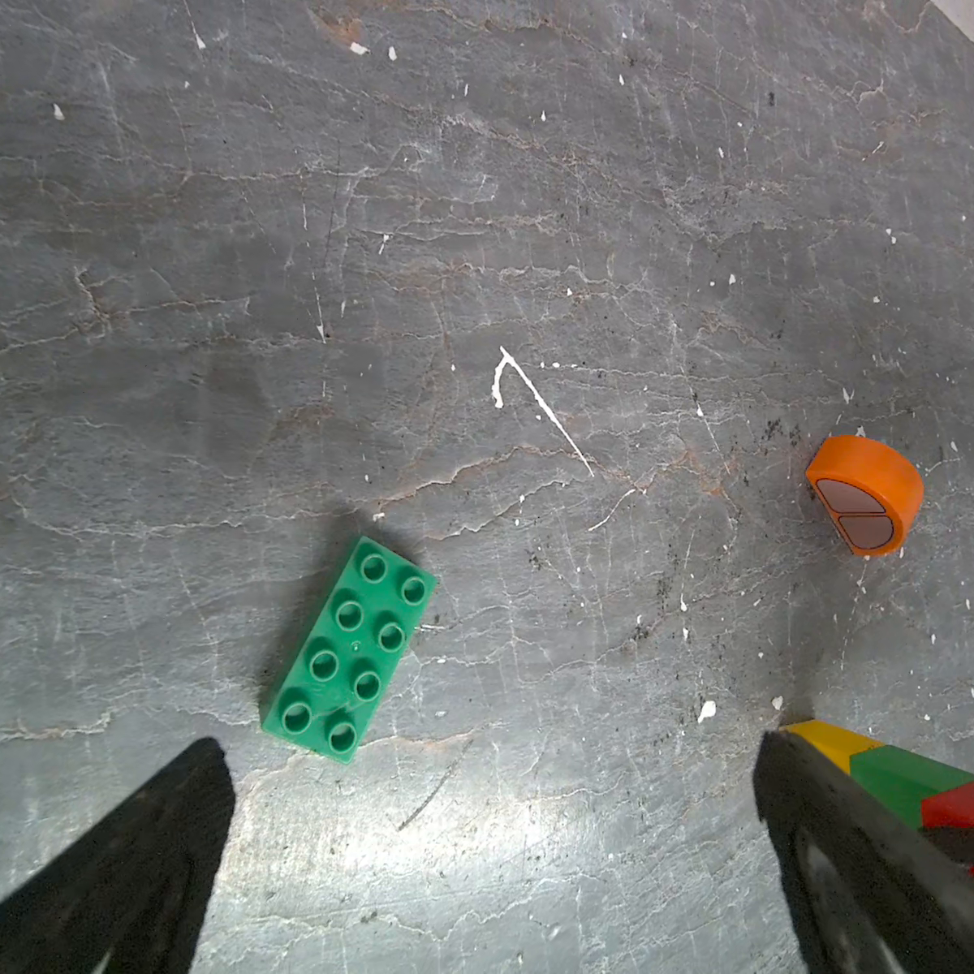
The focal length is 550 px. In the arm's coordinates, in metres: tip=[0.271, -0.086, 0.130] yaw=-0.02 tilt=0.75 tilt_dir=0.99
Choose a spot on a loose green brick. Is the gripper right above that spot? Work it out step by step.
Loose green brick: at (348, 646)
Spot straight below the gripper: (370, 669)
Error right in the image ~ -0.007 m
Error up in the image ~ 0.008 m
Image right, in the arm's axes = (cos(yaw), sin(yaw)) = (cos(-0.02), sin(-0.02)) = (1.000, -0.020)
Image up, in the arm's axes = (-sin(yaw), cos(yaw)) = (0.020, 1.000)
Move = error right * image right + error up * image up = -0.007 * (1.000, -0.020) + 0.008 * (0.020, 1.000) = (-0.007, 0.008) m
Goal = tip + move = (0.271, -0.086) + (-0.007, 0.008) = (0.264, -0.078) m
Length of the move = sqrt((-0.007)**2 + 0.008**2) = 0.011 m
Lined up (within 0.02 m)? 0.011 < 0.02, so yes
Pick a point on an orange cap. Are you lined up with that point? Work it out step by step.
Orange cap: at (866, 496)
Spot straight below the gripper: (370, 669)
Error right in the image ~ 0.269 m
Error up in the image ~ 0.063 m
Image right, in the arm's axes = (cos(yaw), sin(yaw)) = (cos(-0.02), sin(-0.02)) = (1.000, -0.020)
Image up, in the arm's axes = (-sin(yaw), cos(yaw)) = (0.020, 1.000)
Move = error right * image right + error up * image up = 0.269 * (1.000, -0.020) + 0.063 * (0.020, 1.000) = (0.270, 0.058) m
Goal = tip + move = (0.271, -0.086) + (0.270, 0.058) = (0.541, -0.028) m
Length of the move = sqrt(0.270**2 + 0.058**2) = 0.276 m
Lined up (within 0.02 m)? 0.276 >= 0.02, so no
